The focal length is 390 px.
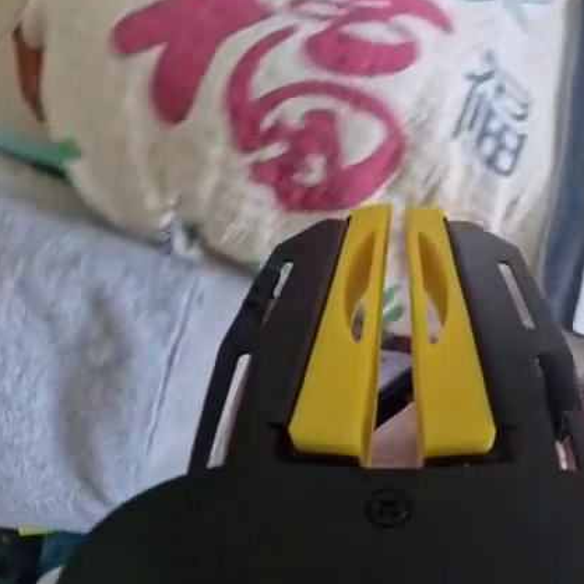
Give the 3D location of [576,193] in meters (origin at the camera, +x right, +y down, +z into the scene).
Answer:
(0.315, -0.100, 0.350)

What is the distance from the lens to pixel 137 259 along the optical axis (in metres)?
0.361

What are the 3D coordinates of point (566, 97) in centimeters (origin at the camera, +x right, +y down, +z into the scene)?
(31.1, -21.7, 33.5)

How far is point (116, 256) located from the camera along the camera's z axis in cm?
35.3

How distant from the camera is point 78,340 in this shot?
362 mm

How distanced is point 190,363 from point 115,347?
0.255ft

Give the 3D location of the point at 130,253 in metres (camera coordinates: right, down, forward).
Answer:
(-0.151, -0.030, 0.358)

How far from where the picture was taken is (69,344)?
1.182 ft

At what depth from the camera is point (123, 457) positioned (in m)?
0.435

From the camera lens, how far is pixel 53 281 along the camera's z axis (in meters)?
0.338

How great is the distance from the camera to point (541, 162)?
0.340 meters

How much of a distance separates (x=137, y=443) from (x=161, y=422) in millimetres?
42

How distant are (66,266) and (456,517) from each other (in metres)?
0.371

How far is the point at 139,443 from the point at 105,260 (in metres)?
0.215

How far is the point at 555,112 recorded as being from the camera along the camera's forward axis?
0.336m

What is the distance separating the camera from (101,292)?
354mm
